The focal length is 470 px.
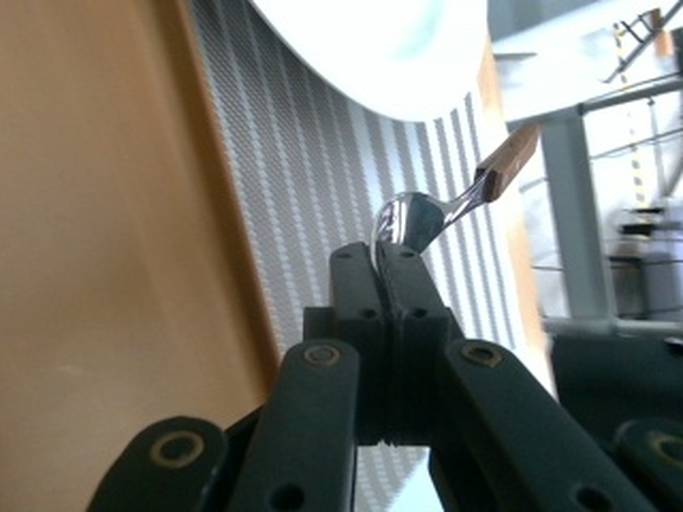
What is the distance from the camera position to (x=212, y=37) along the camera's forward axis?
16.2cm

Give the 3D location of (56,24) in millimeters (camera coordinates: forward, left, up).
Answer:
(122, 77, 63)

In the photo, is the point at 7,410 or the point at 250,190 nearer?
the point at 7,410

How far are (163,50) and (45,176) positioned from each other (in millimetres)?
55

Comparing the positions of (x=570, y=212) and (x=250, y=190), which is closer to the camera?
(x=250, y=190)

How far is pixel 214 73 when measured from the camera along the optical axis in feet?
0.530

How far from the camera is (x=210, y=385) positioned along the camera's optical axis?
0.502ft

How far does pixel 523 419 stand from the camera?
58 millimetres

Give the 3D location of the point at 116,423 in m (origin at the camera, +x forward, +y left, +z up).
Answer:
(0.130, 0.064, -0.048)

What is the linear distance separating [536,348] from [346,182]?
0.950 ft

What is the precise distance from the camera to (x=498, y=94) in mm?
356

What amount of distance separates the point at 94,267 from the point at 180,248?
2.7 centimetres

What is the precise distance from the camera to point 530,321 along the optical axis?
1.322ft

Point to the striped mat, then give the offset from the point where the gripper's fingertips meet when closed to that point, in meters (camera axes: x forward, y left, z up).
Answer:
(327, 169), offset (0.093, 0.012, 0.045)

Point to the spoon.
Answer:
(425, 216)

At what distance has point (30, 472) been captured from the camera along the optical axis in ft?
0.374

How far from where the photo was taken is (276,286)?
0.593 feet

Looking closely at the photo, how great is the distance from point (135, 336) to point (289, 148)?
0.309 ft

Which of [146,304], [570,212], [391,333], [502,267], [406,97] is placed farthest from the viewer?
[570,212]
